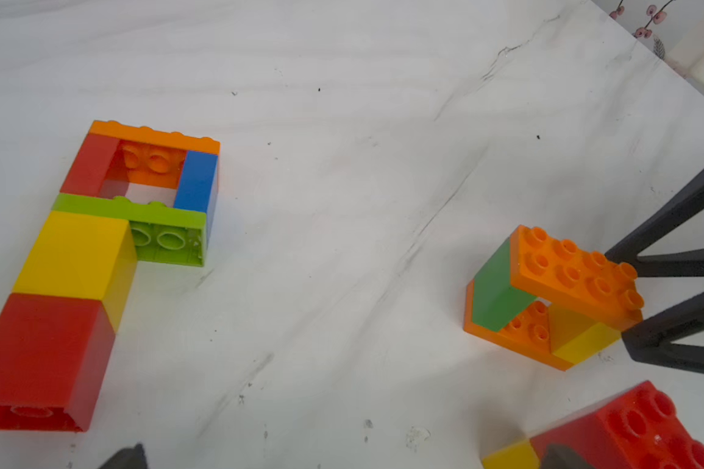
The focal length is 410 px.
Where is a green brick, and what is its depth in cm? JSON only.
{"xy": [499, 303], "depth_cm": 20.4}
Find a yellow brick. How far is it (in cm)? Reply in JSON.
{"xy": [80, 262], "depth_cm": 16.5}
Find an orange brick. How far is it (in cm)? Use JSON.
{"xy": [564, 275], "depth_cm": 18.7}
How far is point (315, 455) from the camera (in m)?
0.176
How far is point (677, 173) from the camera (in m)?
0.403
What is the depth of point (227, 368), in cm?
18.8
